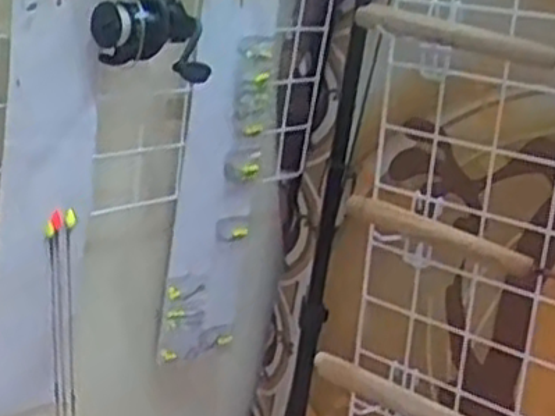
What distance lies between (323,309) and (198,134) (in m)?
0.223

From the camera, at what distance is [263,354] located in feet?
3.800

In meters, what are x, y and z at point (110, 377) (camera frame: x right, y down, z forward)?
(-0.191, 0.195, 1.027)

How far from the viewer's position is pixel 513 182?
2.846 feet

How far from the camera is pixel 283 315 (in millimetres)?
1129

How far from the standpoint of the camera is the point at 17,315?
0.832m

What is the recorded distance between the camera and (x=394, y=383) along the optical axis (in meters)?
0.884

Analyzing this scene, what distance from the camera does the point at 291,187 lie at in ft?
3.606

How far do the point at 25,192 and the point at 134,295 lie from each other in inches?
9.62

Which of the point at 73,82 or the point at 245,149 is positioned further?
the point at 245,149

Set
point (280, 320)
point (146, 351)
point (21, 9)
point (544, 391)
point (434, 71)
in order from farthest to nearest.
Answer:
point (280, 320) → point (146, 351) → point (544, 391) → point (434, 71) → point (21, 9)

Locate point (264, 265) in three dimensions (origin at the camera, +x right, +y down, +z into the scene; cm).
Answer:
(-1.5, 6.9, 110.0)

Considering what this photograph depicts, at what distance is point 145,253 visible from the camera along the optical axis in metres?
0.982

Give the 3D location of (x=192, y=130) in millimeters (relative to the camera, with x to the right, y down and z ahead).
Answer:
(-87, -80, 925)

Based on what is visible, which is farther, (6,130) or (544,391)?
(544,391)

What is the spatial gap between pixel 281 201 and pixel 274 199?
2.5 centimetres

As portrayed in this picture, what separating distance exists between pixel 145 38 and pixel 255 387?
0.544m

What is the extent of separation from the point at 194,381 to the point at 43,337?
25.7 cm

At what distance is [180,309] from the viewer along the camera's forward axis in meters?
0.992

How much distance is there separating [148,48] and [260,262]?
369 millimetres

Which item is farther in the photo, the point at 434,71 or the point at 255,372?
the point at 255,372

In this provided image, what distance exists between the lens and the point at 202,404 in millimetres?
1091

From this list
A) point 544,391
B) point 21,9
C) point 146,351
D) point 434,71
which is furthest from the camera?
point 146,351
